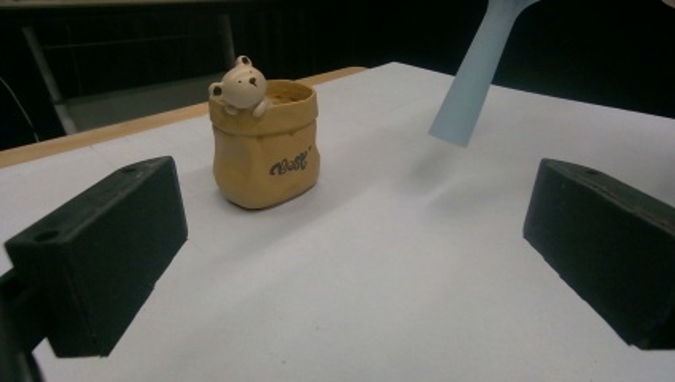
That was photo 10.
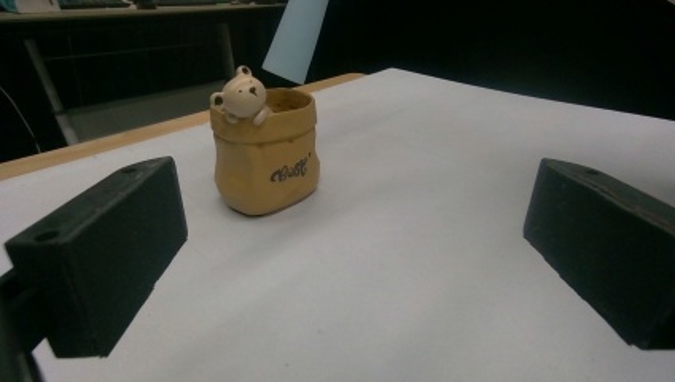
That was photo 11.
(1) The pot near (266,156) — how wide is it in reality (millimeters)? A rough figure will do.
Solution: 71 mm
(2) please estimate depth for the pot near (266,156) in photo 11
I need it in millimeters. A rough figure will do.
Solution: 240 mm
